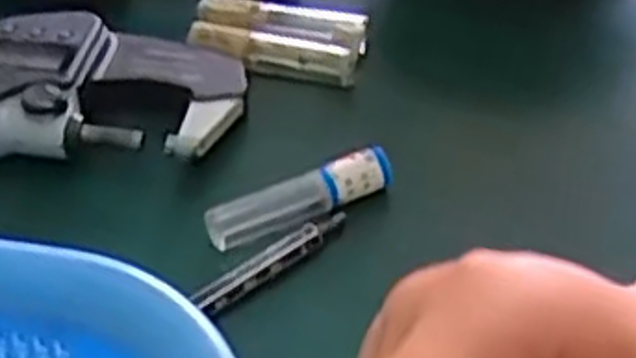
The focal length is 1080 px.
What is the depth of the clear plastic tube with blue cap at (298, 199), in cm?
32.4
